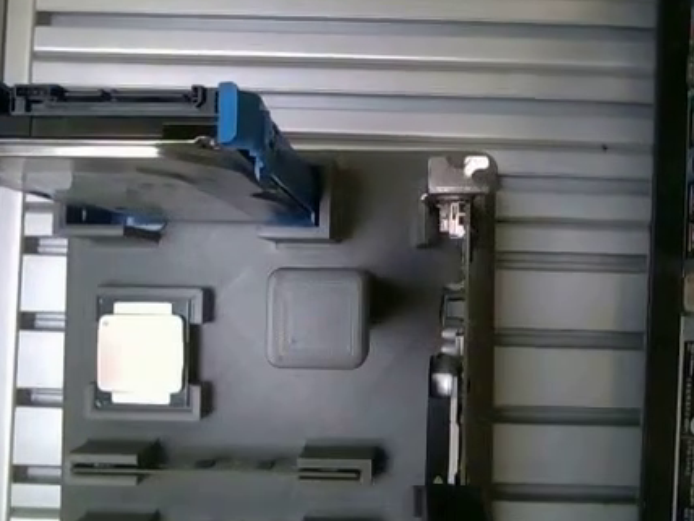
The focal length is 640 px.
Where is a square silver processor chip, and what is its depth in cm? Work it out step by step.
Pixel: (140, 356)
Edges: (140, 309), (140, 404)
Apparent size = 404 - 309 = 95 px
Physical size: about 4.6 cm
Depth = focal length * physical size / apparent size = 640 * 4.6 / 95 = 31.0 cm
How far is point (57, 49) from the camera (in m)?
0.336
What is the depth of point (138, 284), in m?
0.318
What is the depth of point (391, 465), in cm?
31.5
